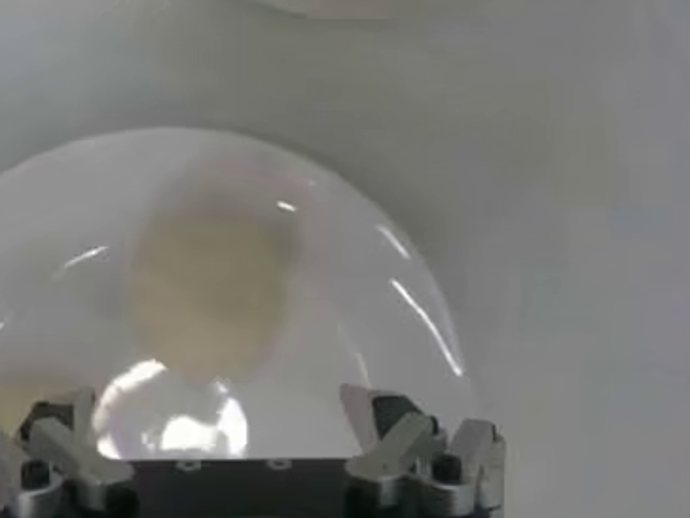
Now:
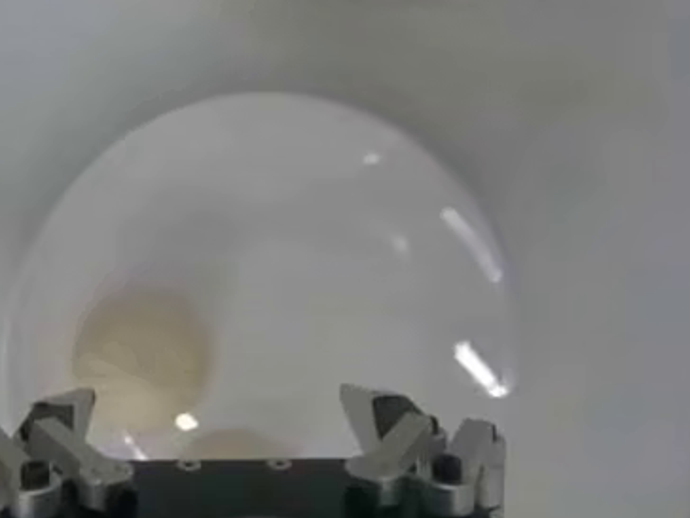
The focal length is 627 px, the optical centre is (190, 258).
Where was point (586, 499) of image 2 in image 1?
out of view
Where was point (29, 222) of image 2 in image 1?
out of view
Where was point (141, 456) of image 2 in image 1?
out of view
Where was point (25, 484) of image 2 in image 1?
on the gripper
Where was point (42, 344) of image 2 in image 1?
out of view
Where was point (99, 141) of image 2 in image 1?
out of view
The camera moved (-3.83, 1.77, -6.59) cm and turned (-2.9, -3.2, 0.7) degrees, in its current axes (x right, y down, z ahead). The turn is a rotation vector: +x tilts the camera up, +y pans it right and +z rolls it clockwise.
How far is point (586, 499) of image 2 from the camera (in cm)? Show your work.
In image 1: out of view, so can't triangulate
Depth by eye: about 43.2 cm
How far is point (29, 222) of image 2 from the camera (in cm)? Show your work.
In image 1: out of view, so can't triangulate
Depth by eye: about 36.7 cm
